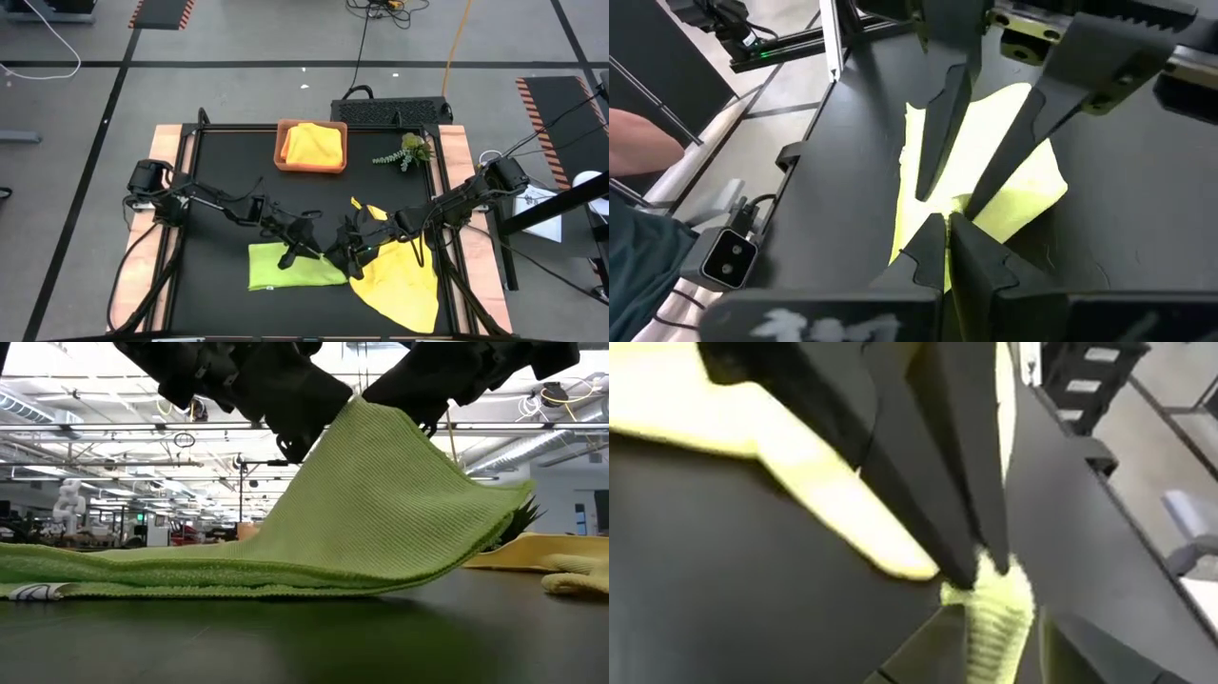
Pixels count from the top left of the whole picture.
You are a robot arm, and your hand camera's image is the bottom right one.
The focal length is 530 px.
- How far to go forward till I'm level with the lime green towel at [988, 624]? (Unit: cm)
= 0.7
